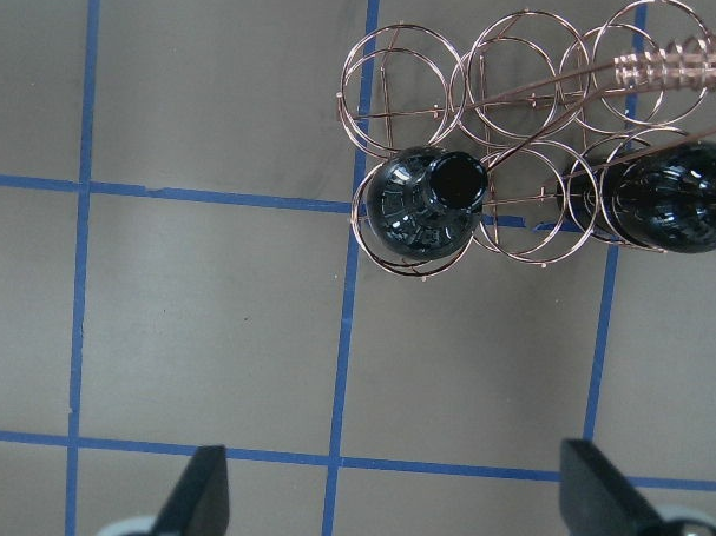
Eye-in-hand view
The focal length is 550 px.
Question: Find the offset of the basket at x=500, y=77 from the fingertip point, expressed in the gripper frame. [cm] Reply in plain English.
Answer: To get to the basket at x=500, y=77: 12.1 centimetres to the right, 18.4 centimetres up and 34.0 centimetres forward.

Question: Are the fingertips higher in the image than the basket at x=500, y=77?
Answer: No.

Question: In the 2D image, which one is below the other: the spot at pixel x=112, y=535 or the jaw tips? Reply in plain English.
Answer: The spot at pixel x=112, y=535 appears below the jaw tips in the 2D image.

